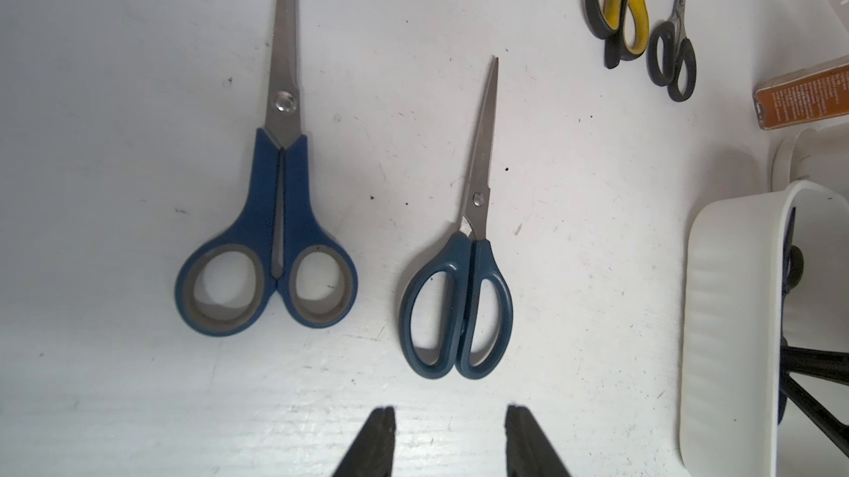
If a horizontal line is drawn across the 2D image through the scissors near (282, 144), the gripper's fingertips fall below it.
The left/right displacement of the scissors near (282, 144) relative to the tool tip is 73 millimeters left.
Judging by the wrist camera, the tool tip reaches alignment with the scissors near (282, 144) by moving up.
